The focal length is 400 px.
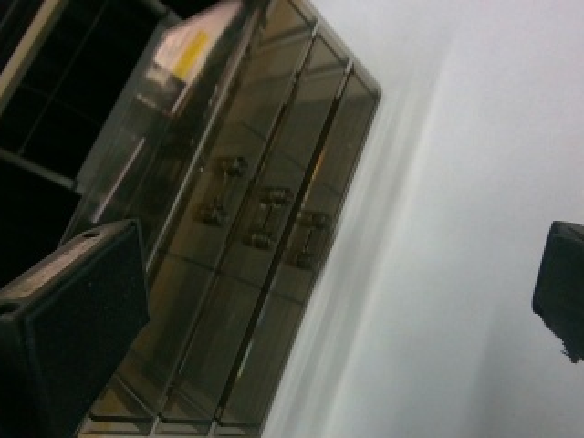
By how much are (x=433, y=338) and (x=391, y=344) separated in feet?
0.073

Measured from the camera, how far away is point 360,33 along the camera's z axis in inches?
12.25

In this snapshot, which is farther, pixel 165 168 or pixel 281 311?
pixel 281 311

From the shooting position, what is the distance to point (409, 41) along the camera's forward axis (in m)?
0.272

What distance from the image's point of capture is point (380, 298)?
21.1cm

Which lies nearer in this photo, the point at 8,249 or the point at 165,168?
the point at 165,168

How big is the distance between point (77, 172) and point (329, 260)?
153.7 cm

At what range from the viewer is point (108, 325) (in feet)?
0.255

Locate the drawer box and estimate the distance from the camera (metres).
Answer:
(252, 227), 0.208 metres

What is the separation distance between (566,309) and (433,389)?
0.112 meters

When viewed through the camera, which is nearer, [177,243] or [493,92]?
[177,243]

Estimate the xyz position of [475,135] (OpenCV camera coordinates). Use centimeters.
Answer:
(9.9, -4.5, 21.1)

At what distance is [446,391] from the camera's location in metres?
0.172

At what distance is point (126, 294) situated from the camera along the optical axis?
0.084 meters

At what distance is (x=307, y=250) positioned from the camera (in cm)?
23.5

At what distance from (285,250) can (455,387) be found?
108mm

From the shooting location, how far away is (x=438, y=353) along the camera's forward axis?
0.592ft

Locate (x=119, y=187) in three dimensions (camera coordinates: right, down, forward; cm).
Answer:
(-10.4, -1.9, 24.1)
